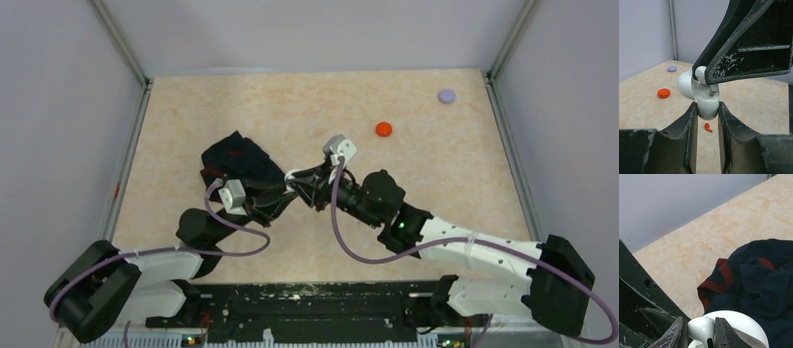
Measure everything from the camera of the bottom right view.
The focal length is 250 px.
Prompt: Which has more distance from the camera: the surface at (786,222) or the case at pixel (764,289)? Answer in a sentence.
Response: Of the case at pixel (764,289) and the surface at (786,222), the one farther from the camera is the surface at (786,222).

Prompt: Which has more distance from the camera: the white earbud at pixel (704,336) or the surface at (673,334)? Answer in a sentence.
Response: Of the surface at (673,334) and the white earbud at pixel (704,336), the one farther from the camera is the white earbud at pixel (704,336).

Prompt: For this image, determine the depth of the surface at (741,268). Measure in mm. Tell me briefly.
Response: The surface at (741,268) is at a depth of 444 millimetres.

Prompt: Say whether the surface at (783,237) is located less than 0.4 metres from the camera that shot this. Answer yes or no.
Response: no

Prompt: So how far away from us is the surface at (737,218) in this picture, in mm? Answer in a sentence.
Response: The distance between the lens and the surface at (737,218) is 685 millimetres.

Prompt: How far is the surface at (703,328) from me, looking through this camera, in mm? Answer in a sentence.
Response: The z-distance from the camera to the surface at (703,328) is 137 millimetres.

